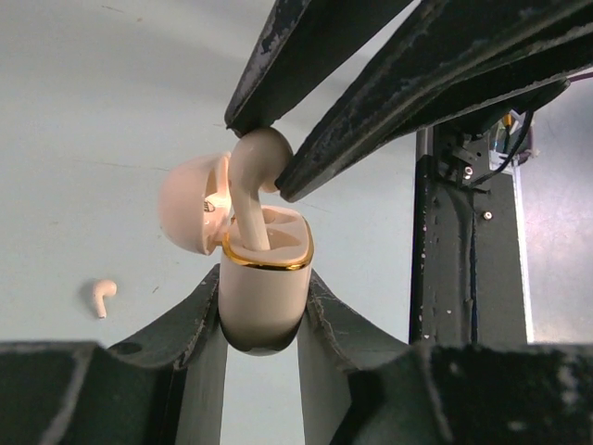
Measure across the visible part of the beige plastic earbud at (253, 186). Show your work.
Physical size ~ 2.6 cm
Endpoints: (241, 238), (267, 128)
Size in the image = sqrt((267 - 241)**2 + (238 - 128)**2) = 113 px
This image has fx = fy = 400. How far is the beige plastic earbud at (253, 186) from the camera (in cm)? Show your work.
Depth = focal length * physical size / size in the image = 400 * 2.6 / 113 = 9.2 cm
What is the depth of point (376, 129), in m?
0.074
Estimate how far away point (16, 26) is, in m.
0.425
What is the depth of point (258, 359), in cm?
34.7
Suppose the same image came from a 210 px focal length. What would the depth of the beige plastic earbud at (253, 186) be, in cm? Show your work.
Depth = focal length * physical size / size in the image = 210 * 2.6 / 113 = 4.8 cm
